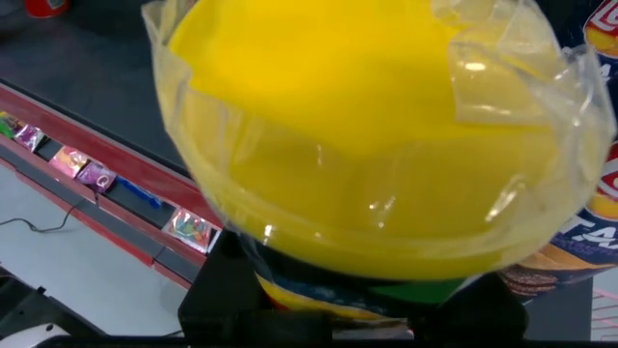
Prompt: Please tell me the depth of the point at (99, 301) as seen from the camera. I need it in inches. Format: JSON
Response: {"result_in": 42.9}

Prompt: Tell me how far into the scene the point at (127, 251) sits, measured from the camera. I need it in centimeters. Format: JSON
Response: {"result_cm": 116.0}

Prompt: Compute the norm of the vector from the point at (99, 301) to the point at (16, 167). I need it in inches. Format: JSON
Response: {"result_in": 28.3}

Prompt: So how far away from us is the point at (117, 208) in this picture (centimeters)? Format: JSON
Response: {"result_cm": 79.9}

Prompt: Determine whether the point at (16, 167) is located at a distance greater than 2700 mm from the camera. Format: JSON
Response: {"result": false}

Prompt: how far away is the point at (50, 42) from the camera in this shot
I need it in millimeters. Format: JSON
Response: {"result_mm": 491}

